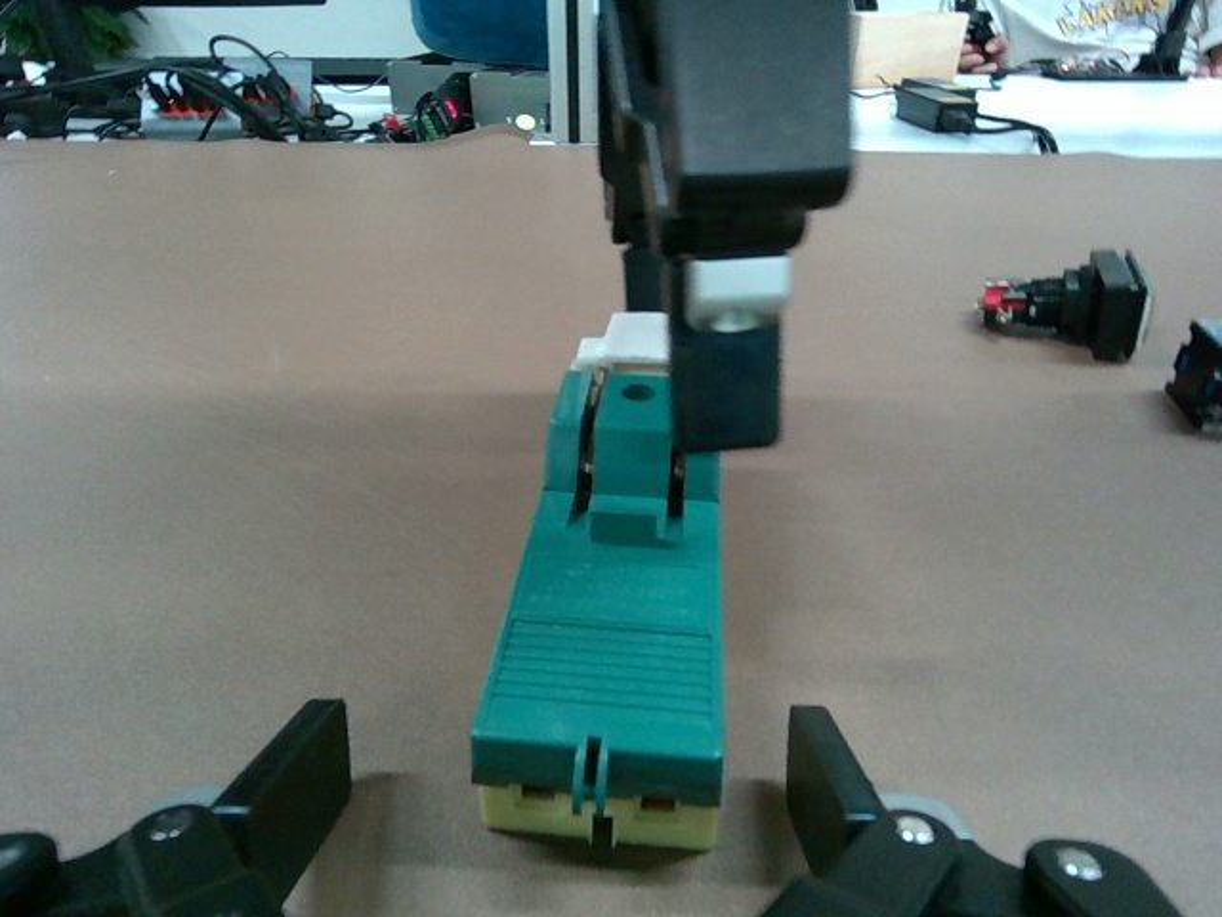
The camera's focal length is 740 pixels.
Between the white lever @ (x=621, y=342) and the load switch @ (x=613, y=633), the more distant from the lens is the white lever.
The load switch @ (x=613, y=633) and the white lever @ (x=621, y=342) sit about 3.6 in from each other.
The physical width of the load switch @ (x=613, y=633) comes out to 1.7 in.
